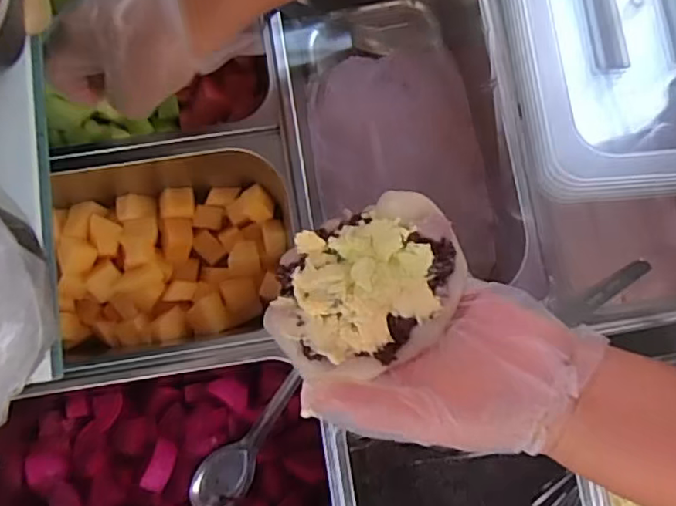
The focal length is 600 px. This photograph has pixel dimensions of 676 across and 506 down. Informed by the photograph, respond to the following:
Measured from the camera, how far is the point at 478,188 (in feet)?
1.673

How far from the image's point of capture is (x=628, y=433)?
28.6cm

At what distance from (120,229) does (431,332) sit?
0.296 meters

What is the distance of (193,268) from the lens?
0.535 metres

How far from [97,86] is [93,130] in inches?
3.50

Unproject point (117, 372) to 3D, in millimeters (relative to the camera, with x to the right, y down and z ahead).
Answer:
(-160, 87, 438)

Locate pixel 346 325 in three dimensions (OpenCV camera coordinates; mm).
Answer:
(5, 42, 346)

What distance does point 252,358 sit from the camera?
0.439 m

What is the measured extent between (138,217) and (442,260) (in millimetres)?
287

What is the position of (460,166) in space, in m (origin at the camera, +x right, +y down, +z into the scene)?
(0.104, -0.074, 0.513)

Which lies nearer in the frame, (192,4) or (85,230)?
(192,4)

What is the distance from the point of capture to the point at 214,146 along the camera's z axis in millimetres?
463

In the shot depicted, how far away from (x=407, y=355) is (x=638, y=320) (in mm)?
212

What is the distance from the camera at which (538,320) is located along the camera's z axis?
0.318 meters

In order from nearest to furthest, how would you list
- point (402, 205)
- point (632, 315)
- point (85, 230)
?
point (402, 205)
point (632, 315)
point (85, 230)

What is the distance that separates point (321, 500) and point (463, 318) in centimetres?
24.0

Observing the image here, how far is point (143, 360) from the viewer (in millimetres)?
444

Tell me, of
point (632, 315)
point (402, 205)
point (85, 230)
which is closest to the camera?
point (402, 205)

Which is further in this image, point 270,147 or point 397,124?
point 397,124

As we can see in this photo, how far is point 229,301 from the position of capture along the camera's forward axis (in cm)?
50.5

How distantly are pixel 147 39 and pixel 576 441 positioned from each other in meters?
0.326

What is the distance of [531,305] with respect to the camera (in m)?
0.331

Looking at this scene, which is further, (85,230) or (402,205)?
(85,230)
